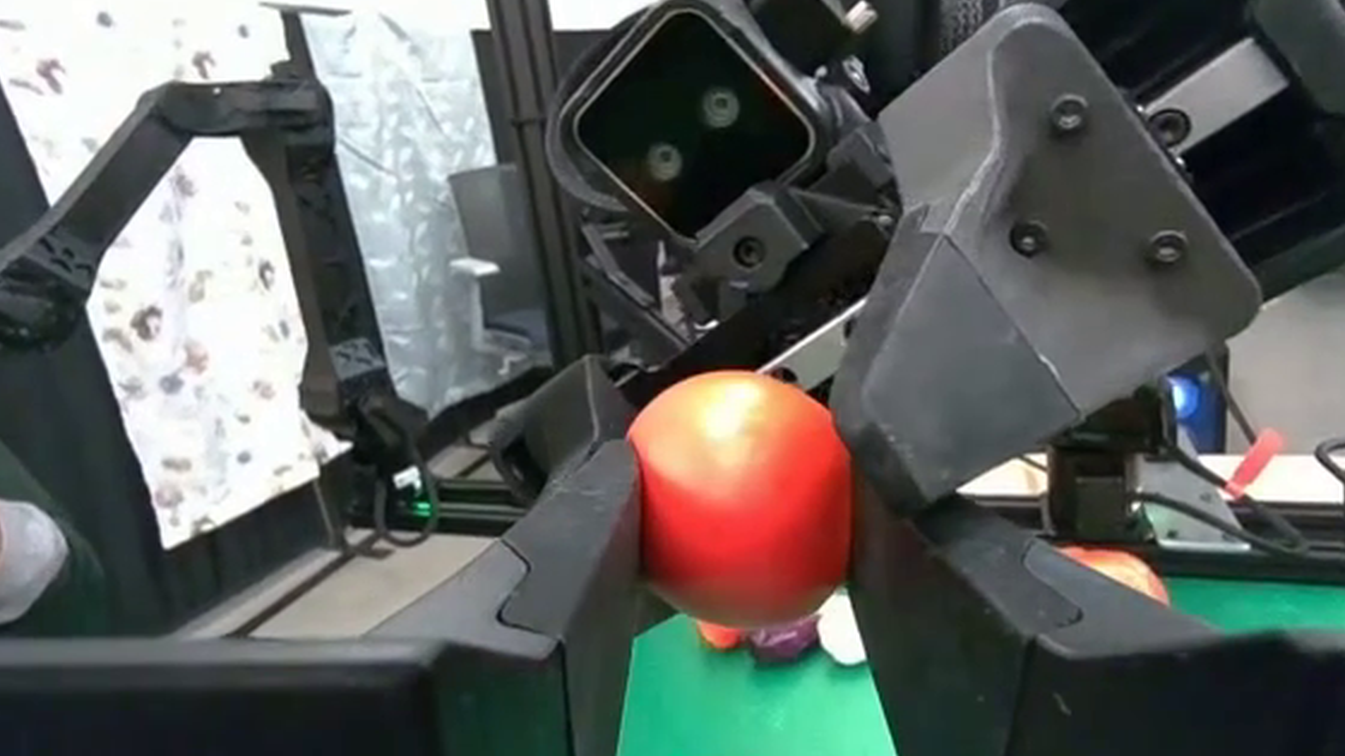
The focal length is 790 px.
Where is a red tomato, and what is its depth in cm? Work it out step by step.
Position in the image: (738, 495)
Edges: (728, 369), (762, 638)
Size in pixels = sqrt((762 - 728)^2 + (638 - 369)^2) = 271 px
True size: about 3.3 cm
Distance = focal length * true size / size in pixels = 790 * 3.3 / 271 = 9.6 cm
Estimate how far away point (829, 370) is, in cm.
15.7
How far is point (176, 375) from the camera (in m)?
2.121
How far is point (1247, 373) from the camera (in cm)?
273.7
